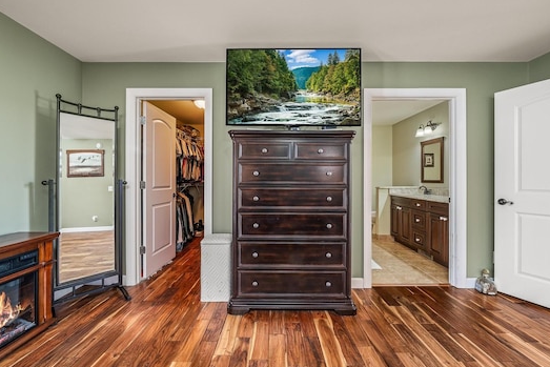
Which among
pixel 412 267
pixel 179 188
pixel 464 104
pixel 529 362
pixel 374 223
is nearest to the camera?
pixel 529 362

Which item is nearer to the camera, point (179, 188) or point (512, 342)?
point (512, 342)

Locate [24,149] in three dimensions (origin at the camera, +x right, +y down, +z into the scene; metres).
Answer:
(-2.08, -0.28, 2.35)

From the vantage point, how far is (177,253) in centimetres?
427

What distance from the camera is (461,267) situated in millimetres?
3009

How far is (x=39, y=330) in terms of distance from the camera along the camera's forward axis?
6.84 ft

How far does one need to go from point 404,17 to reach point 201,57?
6.26 ft

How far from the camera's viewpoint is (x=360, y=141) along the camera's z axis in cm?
296

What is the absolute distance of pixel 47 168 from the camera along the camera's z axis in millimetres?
2595

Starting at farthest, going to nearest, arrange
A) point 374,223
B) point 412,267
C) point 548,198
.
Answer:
point 374,223
point 412,267
point 548,198

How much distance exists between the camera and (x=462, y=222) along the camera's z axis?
9.82ft

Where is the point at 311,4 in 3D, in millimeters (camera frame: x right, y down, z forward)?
(265, -1293, 2019)

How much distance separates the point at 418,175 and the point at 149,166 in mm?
4664

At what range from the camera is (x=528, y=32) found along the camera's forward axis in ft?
7.77

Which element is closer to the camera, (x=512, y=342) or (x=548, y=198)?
(x=512, y=342)

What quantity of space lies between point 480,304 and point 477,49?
240 cm

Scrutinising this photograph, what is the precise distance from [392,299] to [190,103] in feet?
12.4

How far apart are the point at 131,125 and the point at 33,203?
1.14 metres

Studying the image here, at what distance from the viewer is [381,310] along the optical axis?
2.50 m

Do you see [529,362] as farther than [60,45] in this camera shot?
No

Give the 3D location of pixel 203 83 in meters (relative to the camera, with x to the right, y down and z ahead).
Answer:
(-0.77, -1.08, 3.03)

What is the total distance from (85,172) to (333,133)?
91.0 inches

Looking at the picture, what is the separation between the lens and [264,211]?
244cm
